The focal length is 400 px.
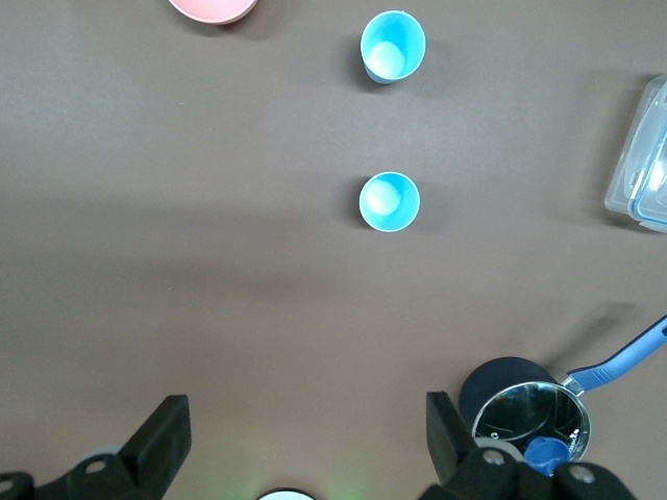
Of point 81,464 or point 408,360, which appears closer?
point 81,464

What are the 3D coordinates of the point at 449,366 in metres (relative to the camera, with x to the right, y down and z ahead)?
(0.183, 0.185, 0.648)

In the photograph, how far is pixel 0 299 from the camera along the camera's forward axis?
62.6cm

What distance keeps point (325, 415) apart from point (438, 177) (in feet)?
1.385

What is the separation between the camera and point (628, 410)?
0.658 m

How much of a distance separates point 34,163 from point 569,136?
0.772 metres

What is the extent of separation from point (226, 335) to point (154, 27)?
454 millimetres

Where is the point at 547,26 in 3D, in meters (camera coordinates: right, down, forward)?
(0.286, -0.304, 0.539)

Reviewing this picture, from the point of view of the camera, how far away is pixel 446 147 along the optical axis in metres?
0.576

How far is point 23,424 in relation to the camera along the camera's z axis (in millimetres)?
674

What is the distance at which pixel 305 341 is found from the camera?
0.639m

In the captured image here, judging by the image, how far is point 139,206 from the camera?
0.594 meters

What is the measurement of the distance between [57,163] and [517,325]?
28.92 inches

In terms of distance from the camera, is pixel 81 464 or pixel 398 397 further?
pixel 398 397

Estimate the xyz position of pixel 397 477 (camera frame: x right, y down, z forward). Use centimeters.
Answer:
(10.7, 39.3, 69.5)

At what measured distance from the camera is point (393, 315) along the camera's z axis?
2.068ft

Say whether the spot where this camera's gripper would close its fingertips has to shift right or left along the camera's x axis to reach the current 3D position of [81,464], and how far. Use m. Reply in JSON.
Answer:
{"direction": "left", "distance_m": 0.055}

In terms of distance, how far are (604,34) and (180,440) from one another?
0.682m

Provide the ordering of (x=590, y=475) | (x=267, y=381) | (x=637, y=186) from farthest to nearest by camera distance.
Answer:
(x=267, y=381) → (x=637, y=186) → (x=590, y=475)

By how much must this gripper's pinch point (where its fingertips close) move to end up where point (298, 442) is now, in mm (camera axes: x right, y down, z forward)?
(-53, 263, 516)

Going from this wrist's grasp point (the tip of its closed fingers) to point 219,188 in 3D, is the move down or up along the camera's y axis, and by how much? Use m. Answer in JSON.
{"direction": "up", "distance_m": 0.153}

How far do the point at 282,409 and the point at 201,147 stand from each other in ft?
1.426

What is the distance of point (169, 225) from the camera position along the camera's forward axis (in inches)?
23.64

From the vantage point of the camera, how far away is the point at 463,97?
0.561 metres

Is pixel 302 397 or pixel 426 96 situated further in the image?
pixel 302 397

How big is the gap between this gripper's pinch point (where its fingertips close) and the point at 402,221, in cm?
41.9

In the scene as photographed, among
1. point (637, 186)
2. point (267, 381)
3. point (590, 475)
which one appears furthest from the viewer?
point (267, 381)
